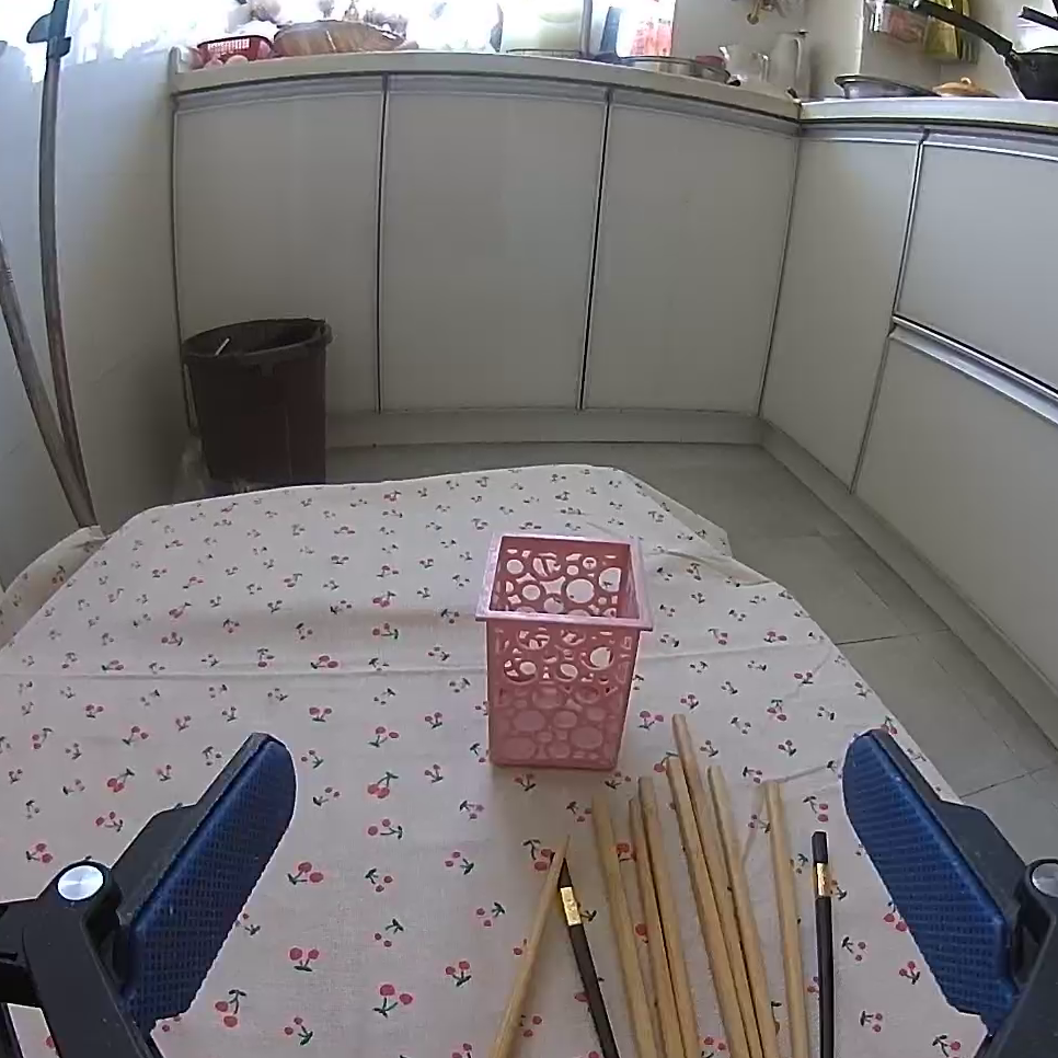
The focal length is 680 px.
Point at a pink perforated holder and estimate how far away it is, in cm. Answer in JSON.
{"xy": [563, 653], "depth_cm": 30.8}
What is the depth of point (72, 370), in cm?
70.1
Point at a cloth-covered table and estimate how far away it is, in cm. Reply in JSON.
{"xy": [158, 671], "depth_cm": 37.3}
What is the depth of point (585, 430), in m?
1.405
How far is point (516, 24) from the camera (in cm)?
127.6
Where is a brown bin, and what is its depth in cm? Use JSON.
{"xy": [260, 395], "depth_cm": 93.0}
